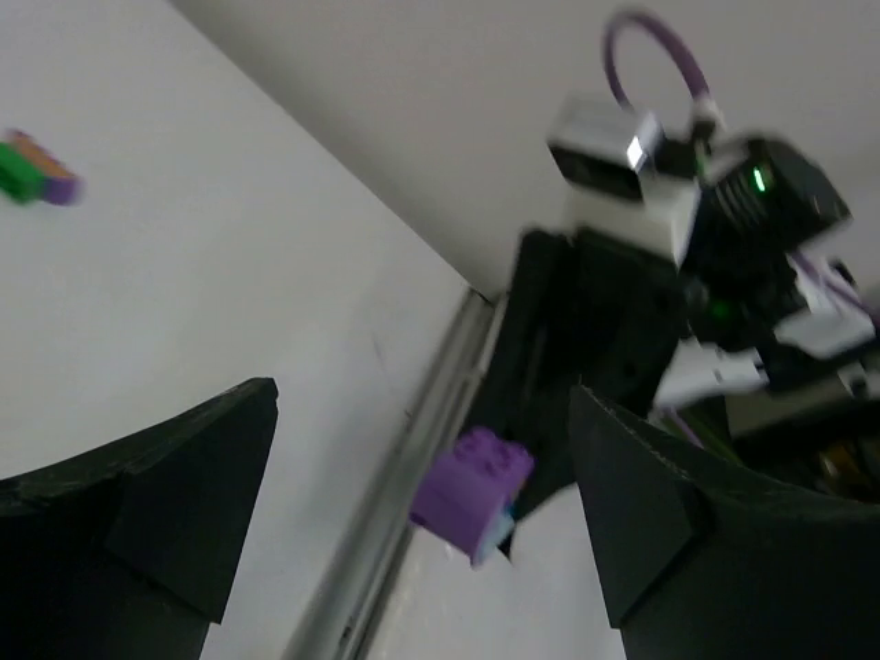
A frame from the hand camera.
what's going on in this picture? a tilted view past two dark gripper fingers shows another robot arm holding a purple toy brick near the edge of a white table, with a few more colourful bricks off to the left.
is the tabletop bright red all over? no, the tabletop is white or pale grey, not red.
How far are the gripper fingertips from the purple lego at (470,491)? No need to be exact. Something like 78 millimeters.
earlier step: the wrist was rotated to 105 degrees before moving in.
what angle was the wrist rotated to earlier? it was rotated to 105 degrees.
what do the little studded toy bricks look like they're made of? they look like they're made of plastic.
